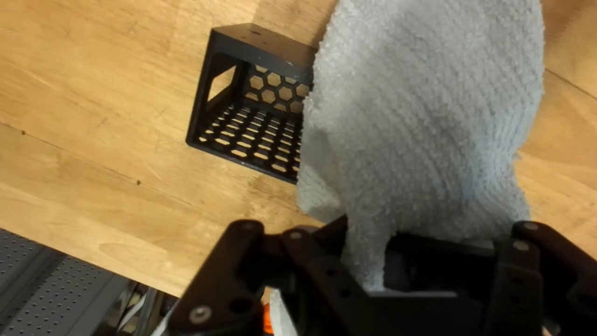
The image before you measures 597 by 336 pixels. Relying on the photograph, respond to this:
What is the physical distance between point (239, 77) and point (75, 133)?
0.676 feet

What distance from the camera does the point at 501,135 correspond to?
13.1 centimetres

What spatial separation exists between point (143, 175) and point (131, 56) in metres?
0.13

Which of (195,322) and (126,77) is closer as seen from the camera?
(195,322)

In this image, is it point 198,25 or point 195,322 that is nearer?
point 195,322

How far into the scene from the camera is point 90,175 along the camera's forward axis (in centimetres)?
39.9

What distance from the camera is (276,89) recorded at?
0.34 m

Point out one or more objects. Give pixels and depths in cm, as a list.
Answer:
- cloth [429, 117]: 12.9 cm
- box [261, 44]: 22.2 cm

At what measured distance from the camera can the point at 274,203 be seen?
1.316 feet

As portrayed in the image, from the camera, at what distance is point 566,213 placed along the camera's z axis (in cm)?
38.4

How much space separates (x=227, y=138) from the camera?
0.26 metres

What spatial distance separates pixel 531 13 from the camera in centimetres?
12.7

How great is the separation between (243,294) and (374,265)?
4.9cm

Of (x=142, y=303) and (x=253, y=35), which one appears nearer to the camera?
(x=253, y=35)

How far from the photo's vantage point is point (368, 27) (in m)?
0.14

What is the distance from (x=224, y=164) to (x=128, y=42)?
153 mm

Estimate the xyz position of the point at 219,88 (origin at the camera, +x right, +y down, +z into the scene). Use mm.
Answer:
(-82, -83, 349)

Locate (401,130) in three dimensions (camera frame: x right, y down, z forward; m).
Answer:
(0.039, -0.015, 0.130)
